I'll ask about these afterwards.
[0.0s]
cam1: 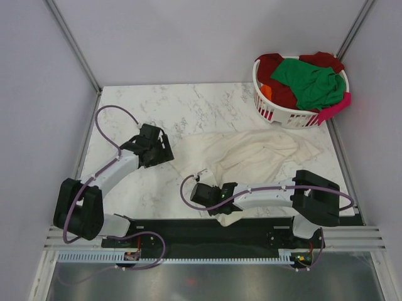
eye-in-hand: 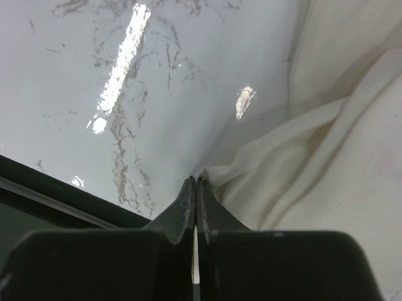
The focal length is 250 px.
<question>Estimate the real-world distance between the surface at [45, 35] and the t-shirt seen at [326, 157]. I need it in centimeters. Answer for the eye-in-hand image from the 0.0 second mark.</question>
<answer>roughly 16.3 cm</answer>
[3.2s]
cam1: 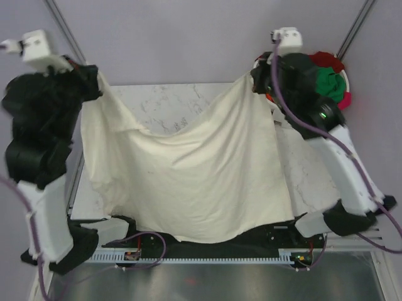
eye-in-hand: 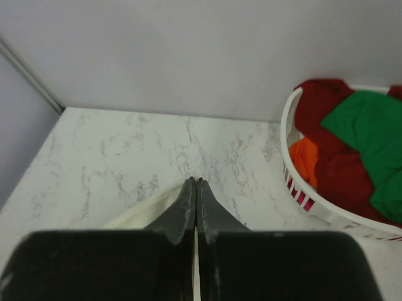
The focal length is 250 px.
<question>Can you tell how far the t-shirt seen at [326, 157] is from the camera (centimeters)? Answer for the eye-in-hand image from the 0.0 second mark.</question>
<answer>roughly 13.9 cm</answer>
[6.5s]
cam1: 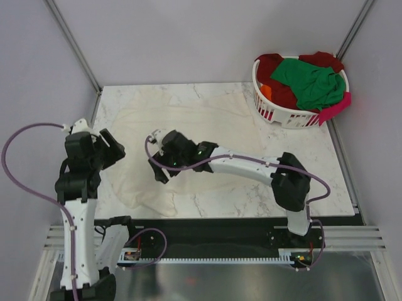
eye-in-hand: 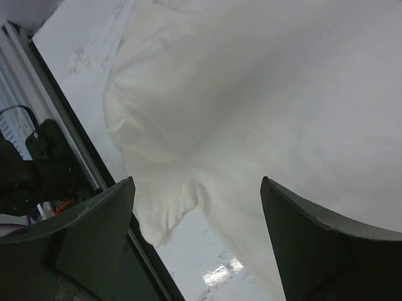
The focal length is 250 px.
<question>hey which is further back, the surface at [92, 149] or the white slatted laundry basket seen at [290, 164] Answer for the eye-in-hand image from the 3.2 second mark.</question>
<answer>the surface at [92, 149]</answer>
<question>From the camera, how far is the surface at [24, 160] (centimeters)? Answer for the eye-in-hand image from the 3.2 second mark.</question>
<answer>roughly 82.0 cm</answer>
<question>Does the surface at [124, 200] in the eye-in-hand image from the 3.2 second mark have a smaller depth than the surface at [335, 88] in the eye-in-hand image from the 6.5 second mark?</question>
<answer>no</answer>
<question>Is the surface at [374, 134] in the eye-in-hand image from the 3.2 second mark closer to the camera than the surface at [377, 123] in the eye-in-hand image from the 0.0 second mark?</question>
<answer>no</answer>
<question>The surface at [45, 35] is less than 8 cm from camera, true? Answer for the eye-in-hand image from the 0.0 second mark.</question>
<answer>no</answer>
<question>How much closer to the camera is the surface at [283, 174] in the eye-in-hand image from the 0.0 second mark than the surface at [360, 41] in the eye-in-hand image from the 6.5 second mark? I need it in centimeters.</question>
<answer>12.5 cm</answer>
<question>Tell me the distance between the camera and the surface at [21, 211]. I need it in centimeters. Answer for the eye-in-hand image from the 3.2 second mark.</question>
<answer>roughly 69.1 cm</answer>
